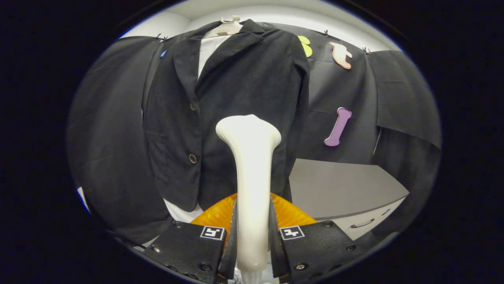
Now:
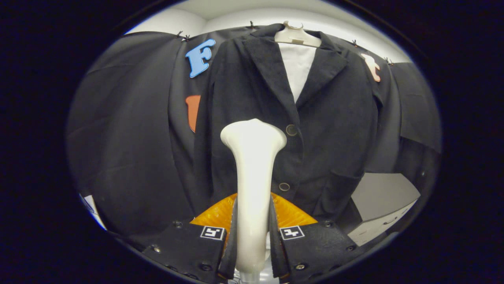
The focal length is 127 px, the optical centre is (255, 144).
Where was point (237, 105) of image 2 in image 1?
[161, 94]
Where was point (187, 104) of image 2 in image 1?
hidden
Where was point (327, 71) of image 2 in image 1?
[226, 53]
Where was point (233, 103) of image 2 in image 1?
[159, 94]
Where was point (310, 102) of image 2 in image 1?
[207, 83]
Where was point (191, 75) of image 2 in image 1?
hidden
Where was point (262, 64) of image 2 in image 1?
[178, 61]
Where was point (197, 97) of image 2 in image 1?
hidden
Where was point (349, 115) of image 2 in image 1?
[253, 87]
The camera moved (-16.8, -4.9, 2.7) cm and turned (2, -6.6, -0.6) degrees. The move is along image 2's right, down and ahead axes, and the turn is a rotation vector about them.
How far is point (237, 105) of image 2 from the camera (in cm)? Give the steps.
In image 1: (161, 94)
Lens distortion: too large to triangulate
Depth ≈ 22.1 cm
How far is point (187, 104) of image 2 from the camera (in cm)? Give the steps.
In image 1: hidden, so can't triangulate
Depth ≈ 71.6 cm
